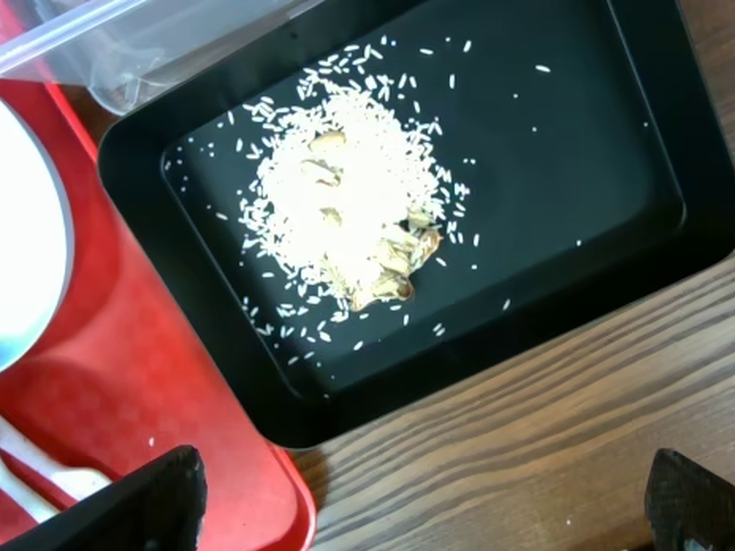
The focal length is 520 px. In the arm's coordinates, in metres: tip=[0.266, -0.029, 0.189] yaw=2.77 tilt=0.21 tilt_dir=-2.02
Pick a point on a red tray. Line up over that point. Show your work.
Red tray: pixel (114, 395)
Going straight down, the gripper lands at: (420, 269)
Error right in the picture: about -0.183 m
Error up in the picture: about -0.080 m
Picture right, in the arm's axes = (cos(yaw), sin(yaw)) = (cos(2.77), sin(2.77)) = (-0.932, 0.363)
Picture up, in the arm's axes = (-sin(yaw), cos(yaw)) = (-0.363, -0.932)
Move = error right * picture right + error up * picture up = -0.183 * (-0.932, 0.363) + (-0.080) * (-0.363, -0.932) = (0.200, 0.008) m
Goal = tip + move = (0.266, -0.029) + (0.200, 0.008) = (0.466, -0.021) m
Distance to move = sqrt(0.200^2 + 0.008^2) = 0.200 m
Lined up before moving (within 0.02 m)? 0.200 >= 0.02, so no
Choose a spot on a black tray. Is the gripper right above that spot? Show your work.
Black tray: pixel (607, 206)
Going straight down, the gripper lands at: (420, 269)
Error right in the picture: about 0.101 m
Error up in the picture: about 0.035 m
Picture right, in the arm's axes = (cos(yaw), sin(yaw)) = (cos(2.77), sin(2.77)) = (-0.932, 0.363)
Picture up, in the arm's axes = (-sin(yaw), cos(yaw)) = (-0.363, -0.932)
Move = error right * picture right + error up * picture up = 0.101 * (-0.932, 0.363) + 0.035 * (-0.363, -0.932) = (-0.107, 0.004) m
Goal = tip + move = (0.266, -0.029) + (-0.107, 0.004) = (0.159, -0.025) m
Distance to move = sqrt((-0.107)^2 + 0.004^2) = 0.107 m
Lined up (within 0.02 m)? 0.107 >= 0.02, so no
